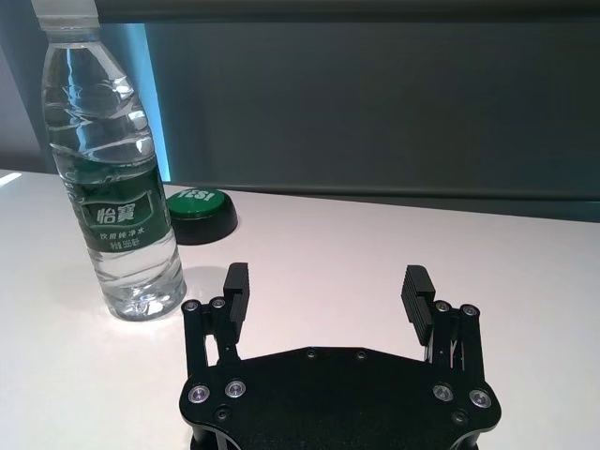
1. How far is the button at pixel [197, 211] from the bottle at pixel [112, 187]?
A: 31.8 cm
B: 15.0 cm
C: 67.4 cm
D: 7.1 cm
B
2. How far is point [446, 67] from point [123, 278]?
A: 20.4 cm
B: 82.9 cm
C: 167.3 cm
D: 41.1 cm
B
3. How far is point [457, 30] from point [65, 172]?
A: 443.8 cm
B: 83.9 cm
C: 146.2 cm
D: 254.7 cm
B
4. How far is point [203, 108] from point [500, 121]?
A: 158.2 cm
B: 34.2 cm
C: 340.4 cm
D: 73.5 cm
D
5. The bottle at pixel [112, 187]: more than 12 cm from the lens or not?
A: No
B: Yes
B
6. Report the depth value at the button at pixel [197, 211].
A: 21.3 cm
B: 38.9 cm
B
